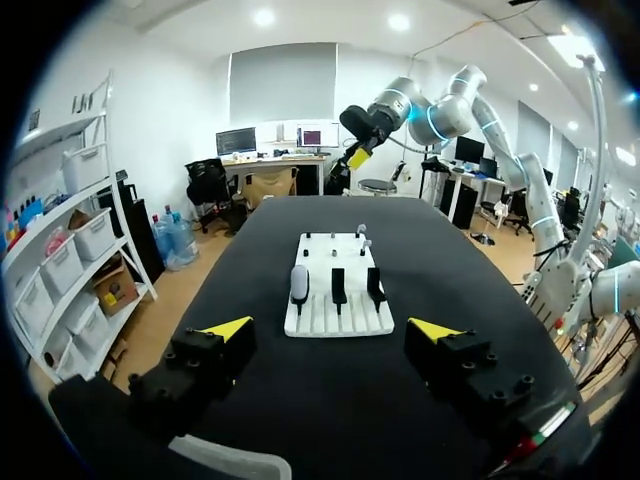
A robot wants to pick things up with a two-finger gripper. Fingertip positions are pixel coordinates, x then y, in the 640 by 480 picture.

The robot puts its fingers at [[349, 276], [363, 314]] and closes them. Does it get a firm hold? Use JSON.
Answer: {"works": false, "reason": "slips"}

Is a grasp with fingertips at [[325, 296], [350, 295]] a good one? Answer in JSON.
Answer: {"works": true}

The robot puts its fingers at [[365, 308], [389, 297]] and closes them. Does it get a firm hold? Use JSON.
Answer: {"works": true}

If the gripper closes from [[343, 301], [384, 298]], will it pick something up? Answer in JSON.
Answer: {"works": false, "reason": "blocked"}

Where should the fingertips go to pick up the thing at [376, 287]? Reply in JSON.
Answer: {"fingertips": [[355, 288], [391, 289]]}

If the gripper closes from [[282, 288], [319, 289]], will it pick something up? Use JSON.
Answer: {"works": true}

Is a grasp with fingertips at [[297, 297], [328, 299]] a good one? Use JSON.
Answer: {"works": false, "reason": "finger_hits_object"}

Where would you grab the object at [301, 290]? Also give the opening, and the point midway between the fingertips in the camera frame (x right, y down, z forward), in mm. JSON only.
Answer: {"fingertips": [[285, 291], [315, 291]], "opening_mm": 46, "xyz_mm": [-45, 72, 312]}

